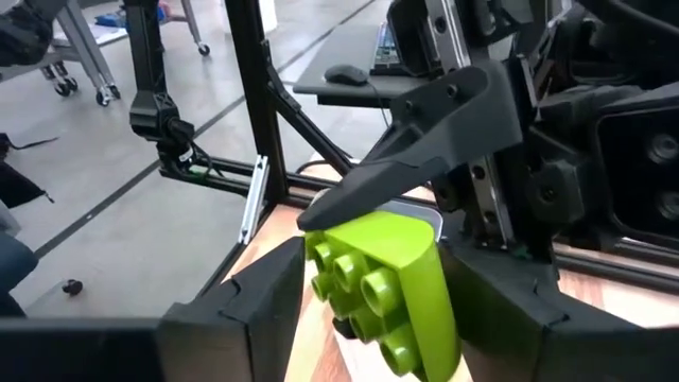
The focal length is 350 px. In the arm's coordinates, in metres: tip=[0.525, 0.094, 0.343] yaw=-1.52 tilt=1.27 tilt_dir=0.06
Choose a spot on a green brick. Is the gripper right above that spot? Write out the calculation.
Green brick: at (380, 280)
Going straight down, the gripper lands at: (373, 251)
Offset right in the image ≈ -0.001 m
Offset up in the image ≈ -0.025 m
Image right, in the arm's axes = (cos(yaw), sin(yaw)) = (cos(-1.52), sin(-1.52)) = (0.051, -0.999)
Image up, in the arm's axes = (-sin(yaw), cos(yaw)) = (0.999, 0.051)
Move = offset right × image right + offset up × image up = -0.001 × (0.051, -0.999) + (-0.025) × (0.999, 0.051) = (-0.025, 0.000) m
Target = tip + move = (0.525, 0.094) + (-0.025, 0.000) = (0.500, 0.094) m
Distance to move = √((-0.025)² + 0.000²) = 0.025 m
Lined up (within 0.02 m)? 0.025 ≥ 0.02, so no
